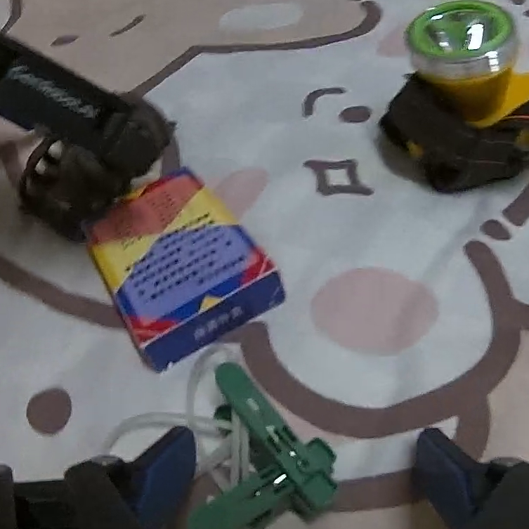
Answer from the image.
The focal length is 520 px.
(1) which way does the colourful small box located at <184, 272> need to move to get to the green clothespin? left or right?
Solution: right
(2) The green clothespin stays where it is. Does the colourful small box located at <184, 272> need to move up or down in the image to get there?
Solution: down
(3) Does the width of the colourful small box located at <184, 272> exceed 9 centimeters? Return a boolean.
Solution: False
